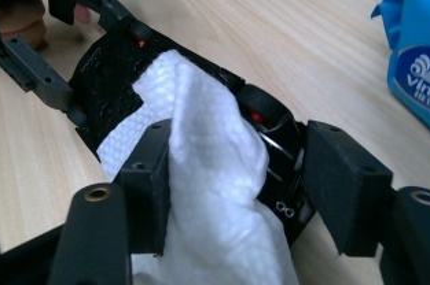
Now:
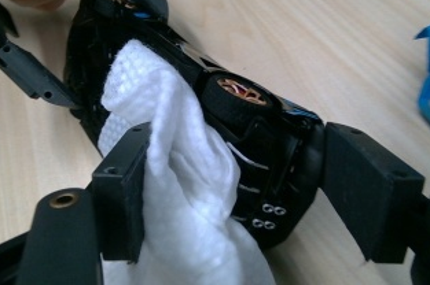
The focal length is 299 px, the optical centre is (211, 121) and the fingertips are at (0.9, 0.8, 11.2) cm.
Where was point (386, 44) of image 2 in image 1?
[351, 26]
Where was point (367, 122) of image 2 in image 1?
[338, 109]
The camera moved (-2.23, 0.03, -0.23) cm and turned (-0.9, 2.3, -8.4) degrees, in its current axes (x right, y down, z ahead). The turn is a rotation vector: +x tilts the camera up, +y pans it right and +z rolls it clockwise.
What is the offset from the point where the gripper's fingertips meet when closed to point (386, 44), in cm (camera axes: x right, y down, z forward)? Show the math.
In image 1: (351, 26)
Lens distortion: small
Without the rotation = (351, 26) rotated by (0.9, -2.3, 8.4) degrees = (350, 43)
Shift in x = 350 - 386 = -36 px
Pixels from centre = 350 - 211 = 139 px
Depth = (focal length * move right - pixels from centre * move ahead) / shift = (299 * (-2.23) - 139 * (-0.23)) / (-36) = (-666.77 - (-31.97)) / (-36) = -634.8 / (-36) = 17.6 cm
Right of the camera = (x - centre x) * depth / focal length = (386 - 211) * 17.6 / 299 = 10.3 cm
Down from the camera = (y - centre y) * depth / focal length = (44 - 121) * 17.6 / 299 = -4.5 cm
Offset = (right, down, depth) - fingertips = (10.3, -4.5, 17.6) - (0.9, 0.8, 11.2) = (9.4, -5.3, 6.4) cm
Between the fingers? no
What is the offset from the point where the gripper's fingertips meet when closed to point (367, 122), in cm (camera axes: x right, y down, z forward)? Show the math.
In image 1: (338, 109)
Lens distortion: small
Without the rotation = (338, 109) rotated by (0.9, -2.3, 8.4) degrees = (325, 122)
Shift in x = 325 - 367 = -42 px
Pixels from centre = 325 - 211 = 114 px
Depth = (focal length * move right - pixels from centre * move ahead) / shift = (299 * (-2.23) - 114 * (-0.23)) / (-42) = (-666.77 - (-26.22)) / (-42) = -640.55 / (-42) = 15.3 cm
Right of the camera = (x - centre x) * depth / focal length = (367 - 211) * 15.3 / 299 = 8.0 cm
Down from the camera = (y - centre y) * depth / focal length = (122 - 121) * 15.3 / 299 = 0.1 cm
Offset = (right, down, depth) - fingertips = (8.0, 0.1, 15.3) - (0.9, 0.8, 11.2) = (7.1, -0.7, 4.1) cm
Between the fingers? no
